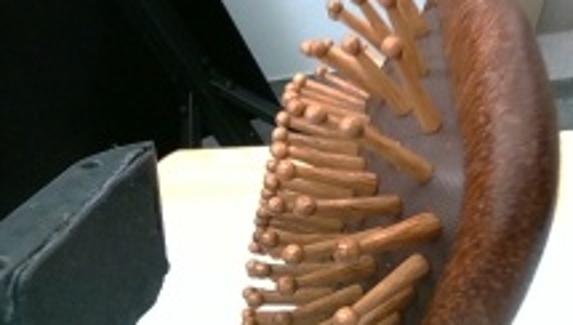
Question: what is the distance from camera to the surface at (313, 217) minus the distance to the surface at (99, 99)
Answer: -137.8 cm

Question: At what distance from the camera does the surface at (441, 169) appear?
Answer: 8.5 cm

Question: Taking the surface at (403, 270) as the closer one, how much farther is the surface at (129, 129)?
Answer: 144.7 cm

